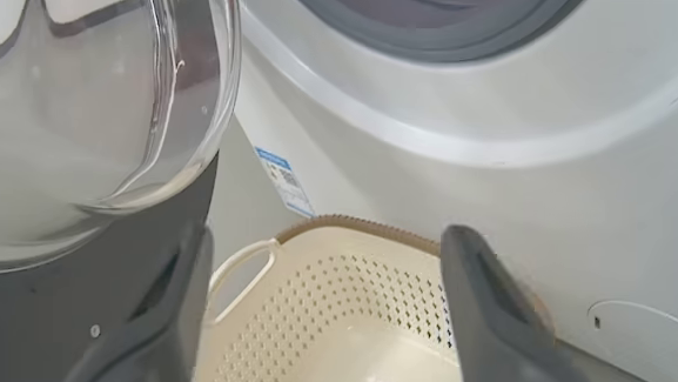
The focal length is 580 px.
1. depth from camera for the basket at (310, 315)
The depth is 615 mm.
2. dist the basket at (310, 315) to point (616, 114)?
Looks like 384 mm.
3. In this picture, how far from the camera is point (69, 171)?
Roughly 256 mm from the viewpoint.
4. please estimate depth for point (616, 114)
Point (616, 114) sits about 326 mm away.
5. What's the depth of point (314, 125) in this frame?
Looks like 554 mm.
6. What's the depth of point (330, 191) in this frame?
632 mm or so.
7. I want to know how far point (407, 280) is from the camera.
That's 554 mm.
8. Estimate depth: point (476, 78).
It's 394 mm away.
